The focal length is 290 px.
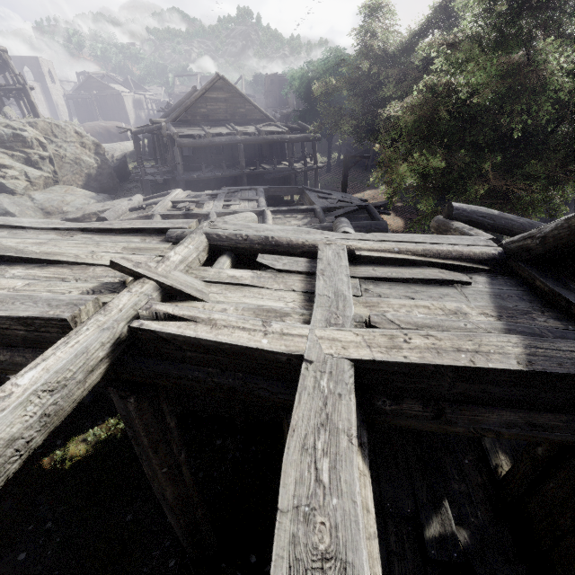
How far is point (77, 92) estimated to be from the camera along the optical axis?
171 feet

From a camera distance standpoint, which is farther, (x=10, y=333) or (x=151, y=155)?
(x=151, y=155)

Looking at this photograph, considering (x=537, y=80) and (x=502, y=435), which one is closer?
(x=502, y=435)

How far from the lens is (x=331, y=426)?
1.69 m

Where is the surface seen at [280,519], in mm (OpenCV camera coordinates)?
(-30, 1022, 1265)

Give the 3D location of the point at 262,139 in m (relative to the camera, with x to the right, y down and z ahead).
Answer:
(-1.88, -11.25, 21.88)

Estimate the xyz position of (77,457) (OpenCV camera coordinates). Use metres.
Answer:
(-4.82, 3.91, 6.61)

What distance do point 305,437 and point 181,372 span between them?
1.51 m

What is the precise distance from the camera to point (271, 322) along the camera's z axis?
8.47 ft

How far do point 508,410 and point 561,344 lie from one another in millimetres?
653

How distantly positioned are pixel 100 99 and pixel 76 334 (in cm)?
7171

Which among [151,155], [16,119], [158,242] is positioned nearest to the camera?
[158,242]

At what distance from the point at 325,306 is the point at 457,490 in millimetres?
3576

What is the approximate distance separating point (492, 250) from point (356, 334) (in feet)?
8.98

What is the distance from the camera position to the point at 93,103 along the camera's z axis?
162ft

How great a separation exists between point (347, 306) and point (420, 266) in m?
1.63

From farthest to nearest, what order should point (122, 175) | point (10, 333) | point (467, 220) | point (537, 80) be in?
point (122, 175), point (537, 80), point (467, 220), point (10, 333)

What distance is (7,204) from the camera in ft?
49.6

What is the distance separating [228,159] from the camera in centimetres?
2328

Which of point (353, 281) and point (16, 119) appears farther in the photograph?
point (16, 119)

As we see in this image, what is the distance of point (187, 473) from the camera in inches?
162

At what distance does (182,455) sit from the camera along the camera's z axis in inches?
155

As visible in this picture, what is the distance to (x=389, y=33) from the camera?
16.0 metres
